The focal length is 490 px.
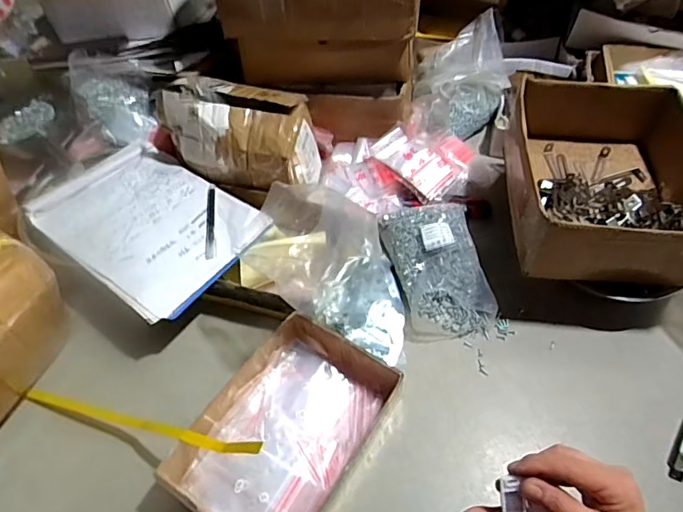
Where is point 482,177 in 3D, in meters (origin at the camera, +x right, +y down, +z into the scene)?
(0.256, -0.142, 0.871)

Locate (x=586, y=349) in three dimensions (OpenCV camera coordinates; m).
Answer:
(0.348, 0.133, 0.669)

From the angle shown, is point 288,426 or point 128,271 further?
point 128,271

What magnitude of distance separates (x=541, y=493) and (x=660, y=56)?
90.5 cm

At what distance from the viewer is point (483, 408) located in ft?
2.10

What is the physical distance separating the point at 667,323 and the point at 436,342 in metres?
0.35

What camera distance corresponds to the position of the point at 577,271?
641mm

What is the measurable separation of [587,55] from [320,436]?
86.7 centimetres

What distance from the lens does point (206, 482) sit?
59.1 centimetres

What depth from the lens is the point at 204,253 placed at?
71.7 cm

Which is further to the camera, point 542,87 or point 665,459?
point 542,87

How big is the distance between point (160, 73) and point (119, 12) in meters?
0.18

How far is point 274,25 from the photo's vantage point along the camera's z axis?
0.77 meters

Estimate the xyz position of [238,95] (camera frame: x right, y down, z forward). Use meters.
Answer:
(-0.162, -0.256, 0.801)

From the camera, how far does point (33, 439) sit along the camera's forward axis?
649mm

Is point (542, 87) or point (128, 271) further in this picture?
point (542, 87)

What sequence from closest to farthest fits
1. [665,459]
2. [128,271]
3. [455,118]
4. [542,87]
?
[665,459], [128,271], [542,87], [455,118]

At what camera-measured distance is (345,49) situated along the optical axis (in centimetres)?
79.8

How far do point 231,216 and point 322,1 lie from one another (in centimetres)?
34.4

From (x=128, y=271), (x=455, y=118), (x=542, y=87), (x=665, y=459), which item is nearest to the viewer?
(x=665, y=459)

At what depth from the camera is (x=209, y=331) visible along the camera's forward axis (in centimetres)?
72.8

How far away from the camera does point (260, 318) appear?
711 mm

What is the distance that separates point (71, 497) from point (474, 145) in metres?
0.84
